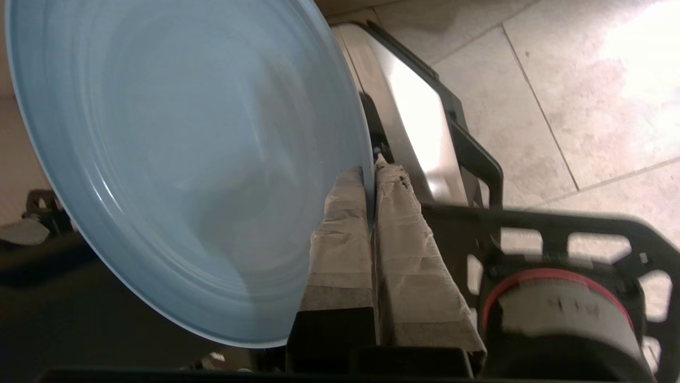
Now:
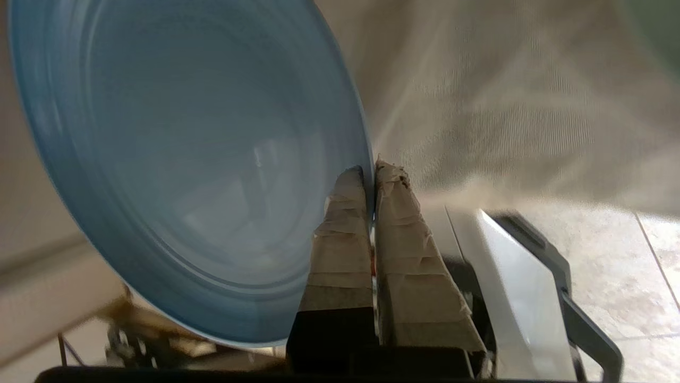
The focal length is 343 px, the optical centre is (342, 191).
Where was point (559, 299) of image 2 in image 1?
[446, 119]
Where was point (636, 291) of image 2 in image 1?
[534, 158]
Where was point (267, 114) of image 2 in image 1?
out of view
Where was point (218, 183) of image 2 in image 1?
out of view
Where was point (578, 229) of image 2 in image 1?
[484, 105]
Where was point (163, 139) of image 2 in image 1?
out of view
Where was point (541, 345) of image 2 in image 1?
[435, 169]
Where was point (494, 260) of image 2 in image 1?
[389, 88]
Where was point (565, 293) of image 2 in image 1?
[453, 118]
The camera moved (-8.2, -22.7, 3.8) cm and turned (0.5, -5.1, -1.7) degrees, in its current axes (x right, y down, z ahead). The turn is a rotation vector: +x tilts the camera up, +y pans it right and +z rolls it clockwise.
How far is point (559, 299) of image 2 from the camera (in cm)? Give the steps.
Same point in image 1: (446, 119)
Lens distortion: small
Corrected for the turn = (446, 119) rotated by (-0.5, 5.1, 1.7) degrees = (482, 124)
Disparity in y = 124 - 299 = -175 px
Pixels from centre = 124 - 191 = -67 px
Depth = (focal length * move down - pixels from centre * move ahead) / disparity = (343 * (-22.7) - (-67) * 3.8) / (-175) = (-7786.1 - (-254.6)) / (-175) = -7531.5 / (-175) = 43.0 cm
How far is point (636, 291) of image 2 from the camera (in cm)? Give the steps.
Same point in image 1: (534, 158)
Lens distortion: small
Corrected for the turn = (534, 158) rotated by (-0.5, 5.1, 1.7) degrees = (577, 166)
Disparity in y = 166 - 291 = -125 px
Pixels from centre = 166 - 191 = -25 px
Depth = (focal length * move down - pixels from centre * move ahead) / disparity = (343 * (-22.7) - (-25) * 3.8) / (-125) = (-7786.1 - (-95)) / (-125) = -7691.1 / (-125) = 61.5 cm
